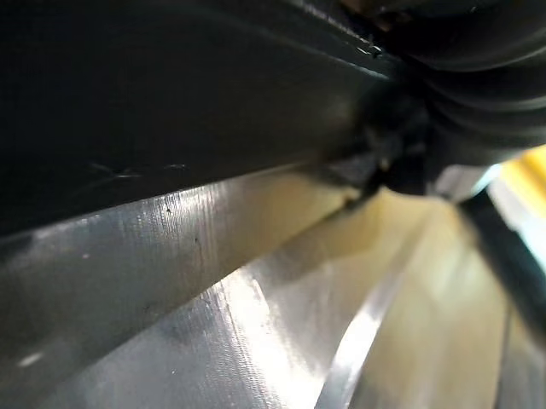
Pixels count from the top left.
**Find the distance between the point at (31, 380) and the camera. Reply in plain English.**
Looks like 2.1 in.

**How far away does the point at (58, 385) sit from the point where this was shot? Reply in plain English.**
Somewhere near 2.7 in.

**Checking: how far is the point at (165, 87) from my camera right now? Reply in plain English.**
Estimated at 1.8 in.

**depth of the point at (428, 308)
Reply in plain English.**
5.7 in.

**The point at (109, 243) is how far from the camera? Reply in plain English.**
Estimated at 2.3 in.

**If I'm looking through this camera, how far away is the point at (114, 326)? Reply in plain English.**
The camera is 2.4 in from the point at (114, 326).

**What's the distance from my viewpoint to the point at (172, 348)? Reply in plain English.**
Approximately 2.5 in.

